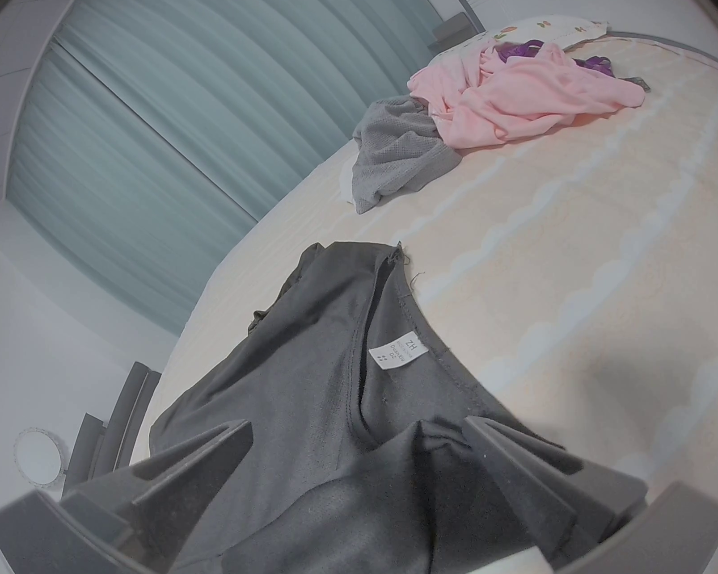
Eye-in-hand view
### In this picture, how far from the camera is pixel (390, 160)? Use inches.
10.9 in

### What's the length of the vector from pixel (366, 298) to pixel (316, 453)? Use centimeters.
12.3 cm

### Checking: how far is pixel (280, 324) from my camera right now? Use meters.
0.217 m

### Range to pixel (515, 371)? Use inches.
3.8 in

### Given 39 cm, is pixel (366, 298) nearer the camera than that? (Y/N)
Y

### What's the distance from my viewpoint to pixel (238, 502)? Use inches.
5.2 in

